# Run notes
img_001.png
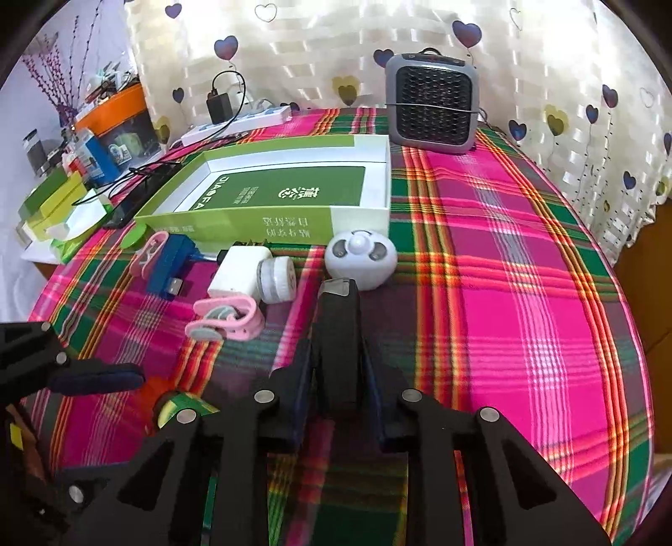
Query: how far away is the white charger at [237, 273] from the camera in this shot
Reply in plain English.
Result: Measured from the camera, the white charger at [237, 273] is 15.3 cm away.
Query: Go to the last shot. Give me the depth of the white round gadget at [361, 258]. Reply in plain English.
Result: Relative to the camera, the white round gadget at [361, 258] sits at a depth of 15.2 cm.
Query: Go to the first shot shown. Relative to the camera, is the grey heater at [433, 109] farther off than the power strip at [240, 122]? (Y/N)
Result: N
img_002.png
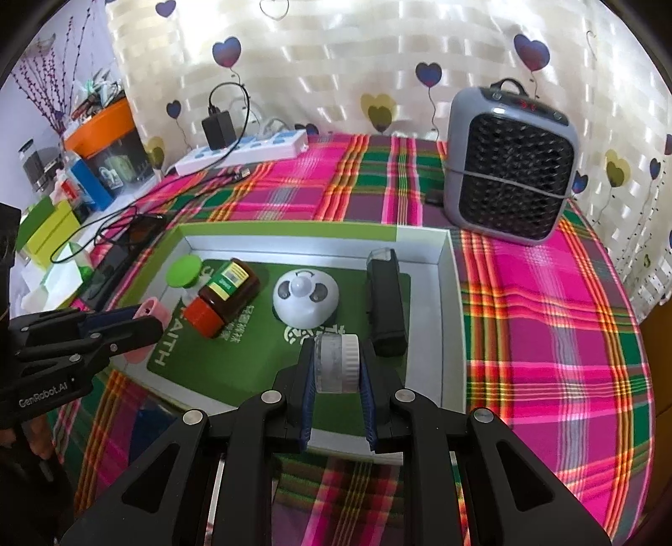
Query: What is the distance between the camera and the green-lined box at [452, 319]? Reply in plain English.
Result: The green-lined box at [452, 319] has a depth from the camera of 13.8 cm.
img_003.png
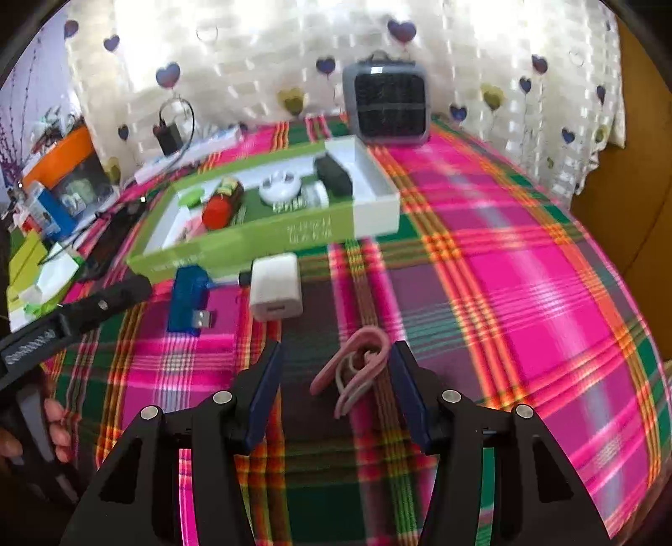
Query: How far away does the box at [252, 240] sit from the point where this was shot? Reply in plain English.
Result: From where the picture was taken, the box at [252, 240] is about 18.7 cm away.
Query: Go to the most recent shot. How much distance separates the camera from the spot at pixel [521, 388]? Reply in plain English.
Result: From the look of it, the spot at pixel [521, 388] is 11.2 cm from the camera.
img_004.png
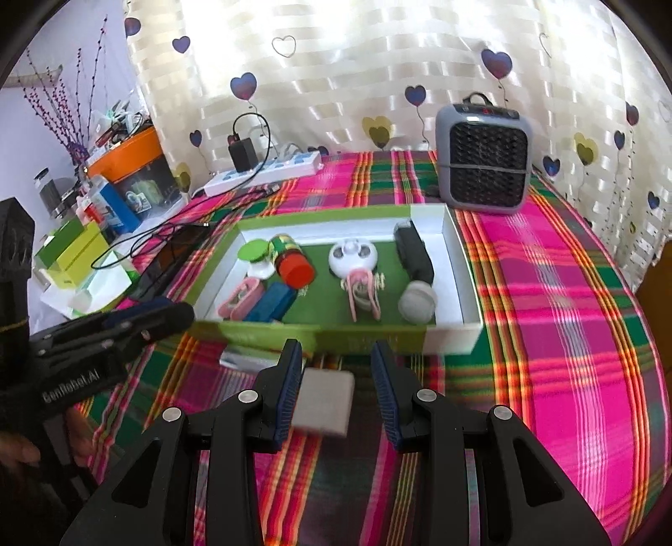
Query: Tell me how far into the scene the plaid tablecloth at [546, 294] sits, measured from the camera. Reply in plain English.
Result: The distance between the camera and the plaid tablecloth at [546, 294] comes out to 17.5 cm.
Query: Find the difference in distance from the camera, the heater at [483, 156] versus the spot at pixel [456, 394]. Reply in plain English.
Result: The heater at [483, 156] is farther from the camera than the spot at pixel [456, 394] by 7.7 cm.
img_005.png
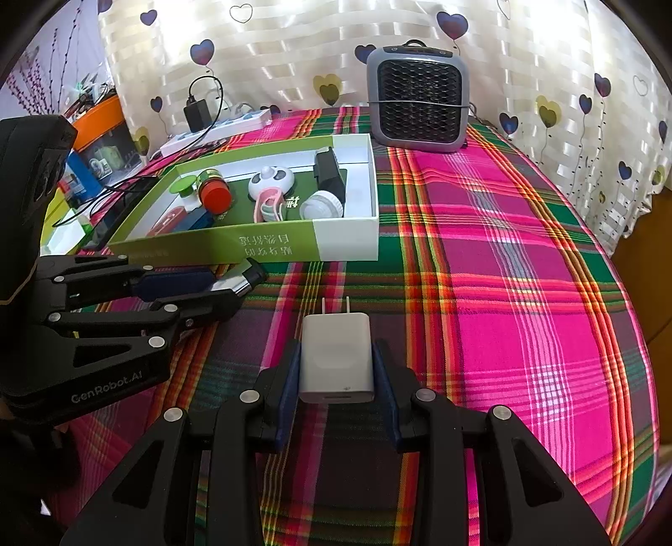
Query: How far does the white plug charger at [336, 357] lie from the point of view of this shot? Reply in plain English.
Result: The white plug charger at [336, 357] lies at roughly 10.7 cm from the camera.
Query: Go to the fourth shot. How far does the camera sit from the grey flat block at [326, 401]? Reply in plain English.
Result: The grey flat block at [326, 401] has a depth from the camera of 14.2 cm.
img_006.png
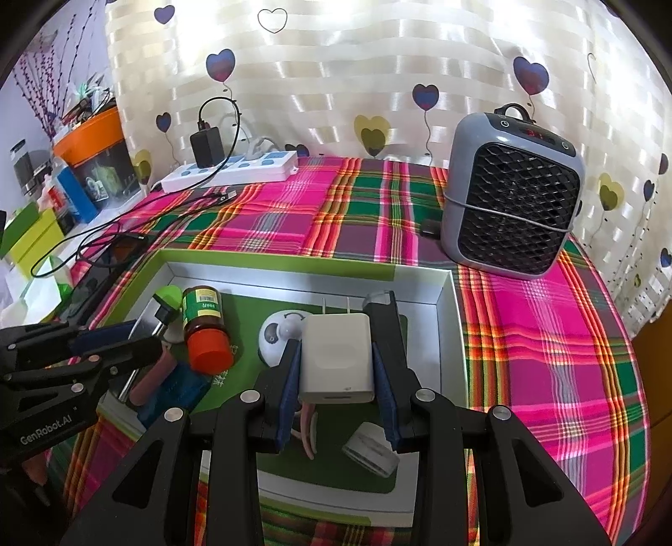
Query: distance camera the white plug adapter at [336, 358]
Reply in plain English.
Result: The white plug adapter at [336, 358] has a depth from the camera of 10.8 cm.
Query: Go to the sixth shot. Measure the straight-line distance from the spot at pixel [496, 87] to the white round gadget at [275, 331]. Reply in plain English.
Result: The distance separating the spot at pixel [496, 87] and the white round gadget at [275, 331] is roughly 44.6 cm.
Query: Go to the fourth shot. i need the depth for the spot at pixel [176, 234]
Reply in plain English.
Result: The distance from the camera to the spot at pixel [176, 234] is 36.9 cm.
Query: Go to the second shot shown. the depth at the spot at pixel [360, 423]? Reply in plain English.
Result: From the look of it, the spot at pixel [360, 423] is 12.6 cm from the camera.
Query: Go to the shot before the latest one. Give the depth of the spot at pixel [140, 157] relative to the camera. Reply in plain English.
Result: The distance between the camera and the spot at pixel [140, 157] comes out to 44.3 cm.
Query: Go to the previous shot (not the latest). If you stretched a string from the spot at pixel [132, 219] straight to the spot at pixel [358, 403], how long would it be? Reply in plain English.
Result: A straight line from the spot at pixel [132, 219] to the spot at pixel [358, 403] would be 26.4 cm long.
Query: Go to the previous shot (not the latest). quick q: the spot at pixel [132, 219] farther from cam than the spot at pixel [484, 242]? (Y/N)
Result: Y
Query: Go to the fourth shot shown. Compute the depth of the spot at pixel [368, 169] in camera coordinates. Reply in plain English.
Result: The spot at pixel [368, 169] sits 42.4 cm from the camera.
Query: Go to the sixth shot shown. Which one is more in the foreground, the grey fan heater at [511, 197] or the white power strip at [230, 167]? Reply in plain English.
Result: Of the two, the grey fan heater at [511, 197] and the white power strip at [230, 167], the one nearest the camera is the grey fan heater.
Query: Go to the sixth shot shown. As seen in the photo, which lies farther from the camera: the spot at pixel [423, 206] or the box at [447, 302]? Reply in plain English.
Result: Of the spot at pixel [423, 206] and the box at [447, 302], the one sitting further away is the spot at pixel [423, 206].
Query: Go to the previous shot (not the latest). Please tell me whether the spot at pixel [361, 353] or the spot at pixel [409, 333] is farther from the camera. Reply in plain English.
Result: Comparing the spot at pixel [361, 353] with the spot at pixel [409, 333], the object at greater depth is the spot at pixel [409, 333].
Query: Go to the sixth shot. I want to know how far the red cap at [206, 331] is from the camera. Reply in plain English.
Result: The camera is separated from the red cap at [206, 331] by 13.8 cm.
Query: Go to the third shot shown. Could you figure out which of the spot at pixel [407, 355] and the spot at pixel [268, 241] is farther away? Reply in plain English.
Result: Measured from the camera, the farther of the spot at pixel [407, 355] and the spot at pixel [268, 241] is the spot at pixel [268, 241].
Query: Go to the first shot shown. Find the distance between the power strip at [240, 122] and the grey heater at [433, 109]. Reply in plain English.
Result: The segment joining the power strip at [240, 122] and the grey heater at [433, 109] has a length of 38.0 cm.
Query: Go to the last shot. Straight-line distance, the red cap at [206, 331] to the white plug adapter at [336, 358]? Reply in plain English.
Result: The real-world distance between the red cap at [206, 331] and the white plug adapter at [336, 358] is approximately 8.3 cm.
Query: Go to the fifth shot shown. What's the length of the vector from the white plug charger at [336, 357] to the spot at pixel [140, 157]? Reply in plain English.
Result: A string stretched from the white plug charger at [336, 357] to the spot at pixel [140, 157] would measure 66.8 cm.
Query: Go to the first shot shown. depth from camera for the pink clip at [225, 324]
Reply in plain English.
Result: Looking through the camera, the pink clip at [225, 324] is about 13.3 cm away.
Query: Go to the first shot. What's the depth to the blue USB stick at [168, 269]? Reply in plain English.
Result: The distance between the lens and the blue USB stick at [168, 269] is 16.5 cm.
